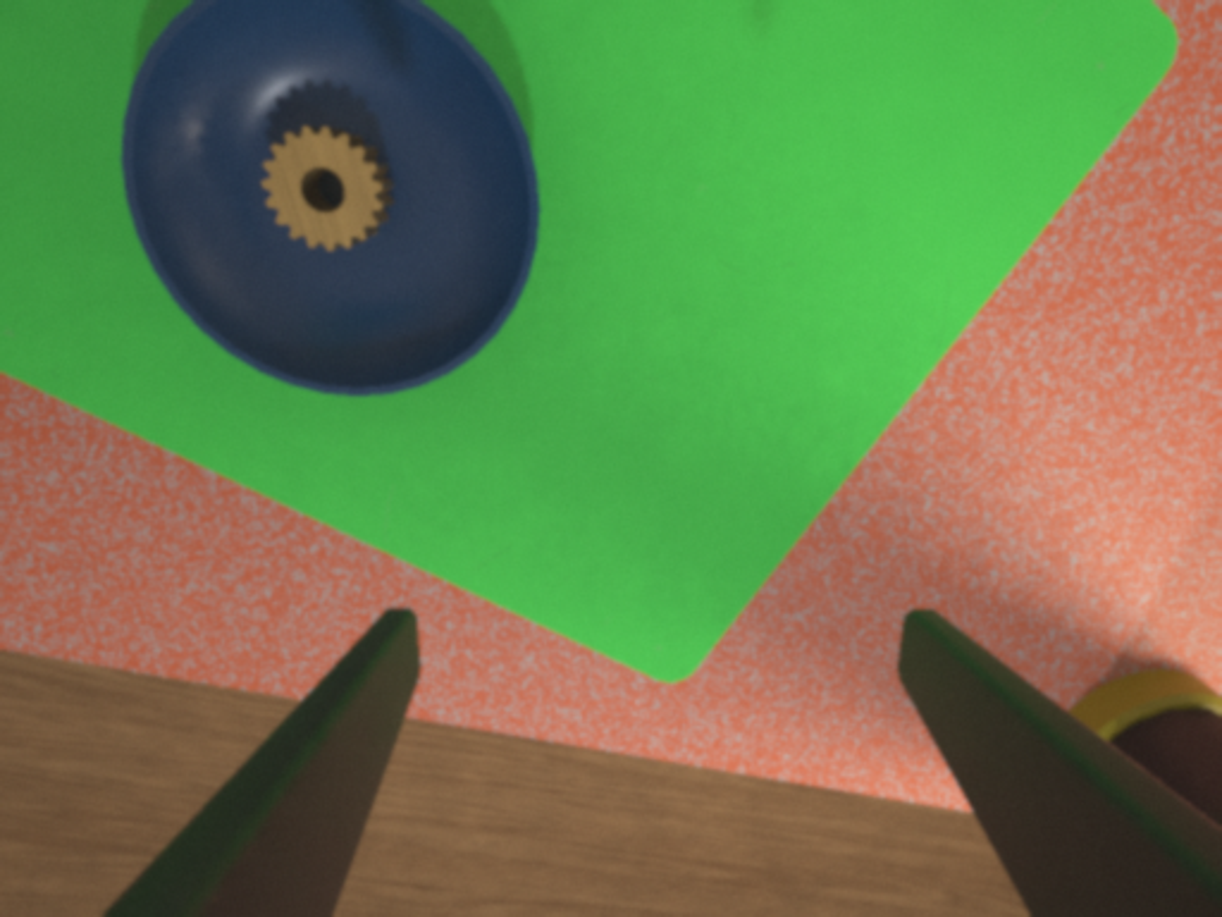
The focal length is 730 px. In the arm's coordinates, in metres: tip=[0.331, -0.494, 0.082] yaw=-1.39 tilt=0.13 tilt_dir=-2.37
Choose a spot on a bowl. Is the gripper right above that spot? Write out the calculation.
Bowl: at (375, 94)
Spot straight below the gripper: (603, 394)
Offset right in the image ~ -0.073 m
Offset up in the image ~ 0.102 m
Image right, in the arm's axes = (cos(yaw), sin(yaw)) = (cos(-1.39), sin(-1.39)) = (0.180, -0.984)
Image up, in the arm's axes = (-sin(yaw), cos(yaw)) = (0.984, 0.180)
Move = offset right * image right + offset up * image up = -0.073 * (0.180, -0.984) + 0.102 * (0.984, 0.180) = (0.087, 0.090) m
Goal = tip + move = (0.331, -0.494) + (0.087, 0.090) = (0.418, -0.404) m
Length of the move = sqrt(0.087**2 + 0.090**2) = 0.125 m
Lined up (within 0.02 m)? 0.125 >= 0.02, so no
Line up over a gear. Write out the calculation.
Gear: at (309, 199)
Spot straight below the gripper: (603, 394)
Offset right in the image ~ -0.093 m
Offset up in the image ~ 0.071 m
Image right, in the arm's axes = (cos(yaw), sin(yaw)) = (cos(-1.39), sin(-1.39)) = (0.180, -0.984)
Image up, in the arm's axes = (-sin(yaw), cos(yaw)) = (0.984, 0.180)
Move = offset right * image right + offset up * image up = -0.093 * (0.180, -0.984) + 0.071 * (0.984, 0.180) = (0.053, 0.104) m
Goal = tip + move = (0.331, -0.494) + (0.053, 0.104) = (0.384, -0.390) m
Length of the move = sqrt(0.053**2 + 0.104**2) = 0.117 m
Lined up to begin with (within 0.02 m)? 0.117 >= 0.02, so no
